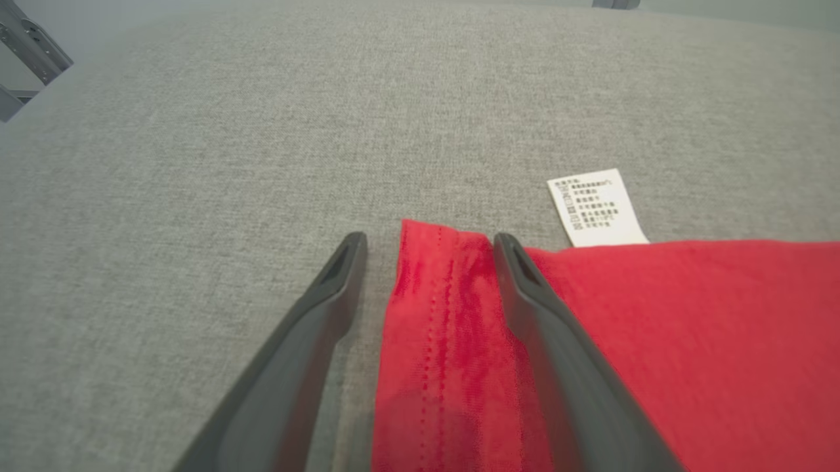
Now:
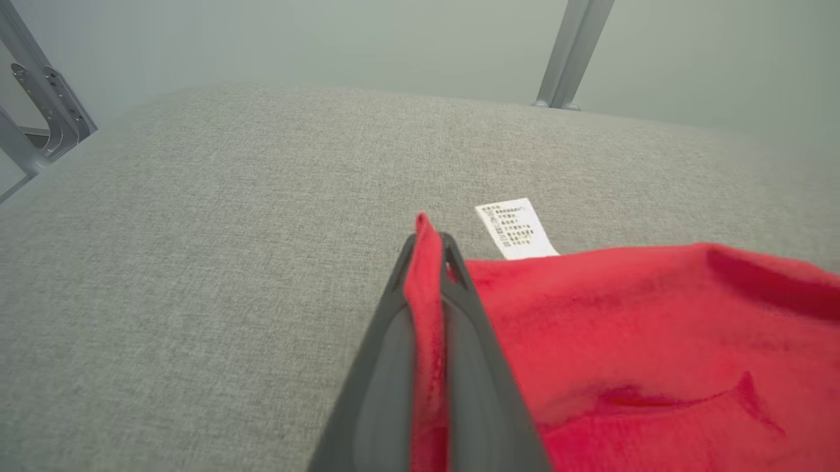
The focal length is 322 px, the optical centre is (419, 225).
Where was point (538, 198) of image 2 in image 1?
[643, 156]
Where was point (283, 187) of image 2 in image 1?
[242, 159]
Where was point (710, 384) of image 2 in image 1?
out of view
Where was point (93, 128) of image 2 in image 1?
hidden
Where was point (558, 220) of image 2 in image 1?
[680, 195]
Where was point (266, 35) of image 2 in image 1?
out of view
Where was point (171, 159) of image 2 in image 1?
[102, 125]
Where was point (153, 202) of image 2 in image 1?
[72, 193]
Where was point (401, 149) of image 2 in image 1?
[418, 85]
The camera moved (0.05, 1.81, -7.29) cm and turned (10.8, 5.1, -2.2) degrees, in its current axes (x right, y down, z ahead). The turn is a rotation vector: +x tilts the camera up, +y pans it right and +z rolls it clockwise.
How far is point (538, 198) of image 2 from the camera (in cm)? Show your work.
Match in image 1: (643, 156)
Lens distortion: small
With the camera's turn undone = (643, 156) rotated by (-10.8, -5.1, 2.2) degrees = (600, 227)
Disparity in x = 600 − 538 = 62 px
Pixels from centre = 600 − 419 = 181 px
Depth = (focal length × move right − pixels from centre × move ahead) ÷ disparity = (322 × 0.05 − 181 × (-7.29)) ÷ 62 = (16.1 − (-1319.49)) ÷ 62 = 1335.59 ÷ 62 = 21.5 cm
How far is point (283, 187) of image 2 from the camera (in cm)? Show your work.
Match in image 1: (242, 159)
Lens distortion: small
With the camera's turn undone = (242, 159) rotated by (-10.8, -5.1, 2.2) degrees = (209, 211)
Disparity in x = 209 − 283 = -74 px
Pixels from centre = 209 − 419 = -210 px
Depth = (focal length × move right − pixels from centre × move ahead) ÷ disparity = (322 × 0.05 − (-210) × (-7.29)) ÷ (-74) = (16.1 − 1530.9) ÷ (-74) = -1514.8 ÷ (-74) = 20.5 cm
